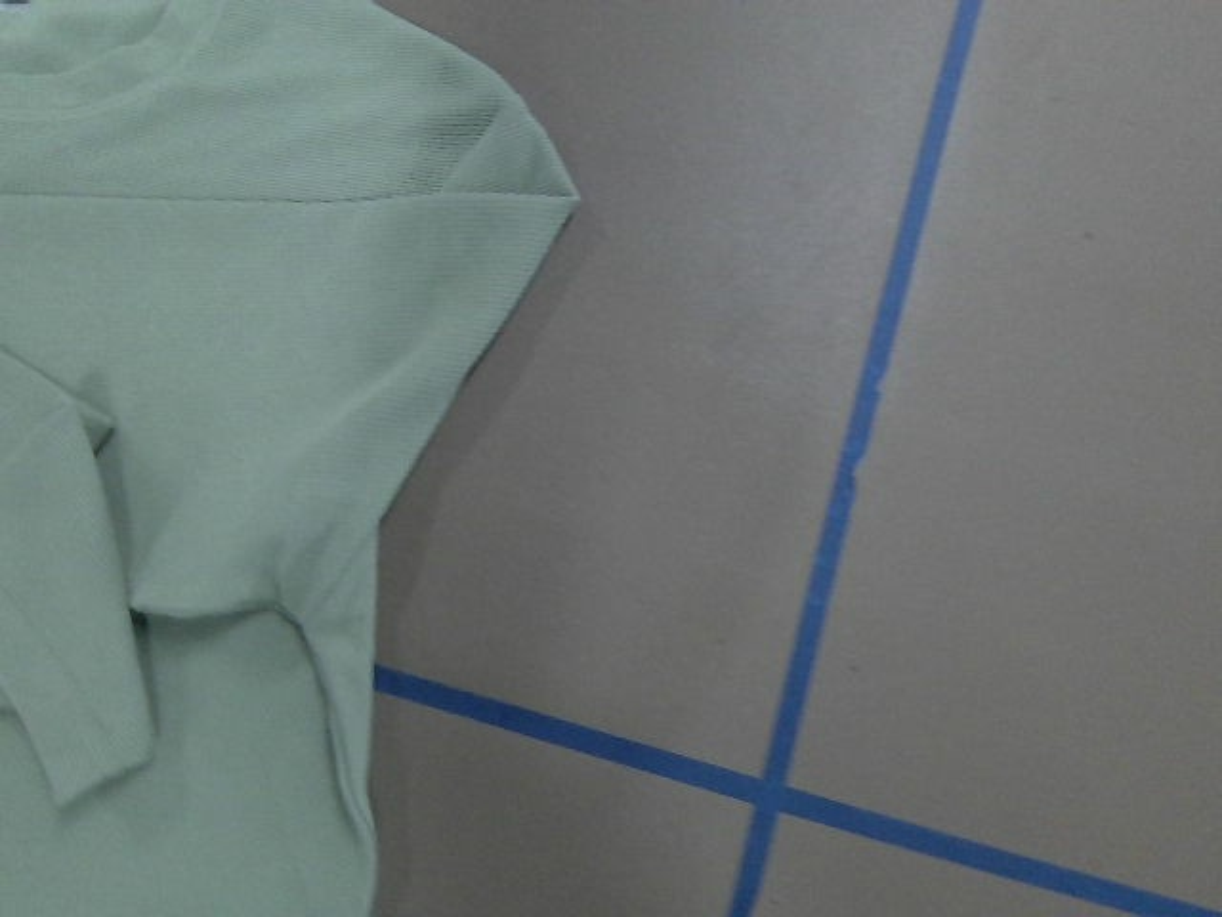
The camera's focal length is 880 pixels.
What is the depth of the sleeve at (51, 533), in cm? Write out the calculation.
Physical size ≈ 17.2 cm
Endpoints: (29, 366), (86, 790)
Size in pixels = √((86 − 29)² + (790 − 366)²) = 428 px
Depth = focal length × physical size ÷ size in pixels = 880 × 17.2 ÷ 428 = 35.4 cm
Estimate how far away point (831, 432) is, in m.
0.371
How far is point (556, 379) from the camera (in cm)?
37.2
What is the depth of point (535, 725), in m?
0.351
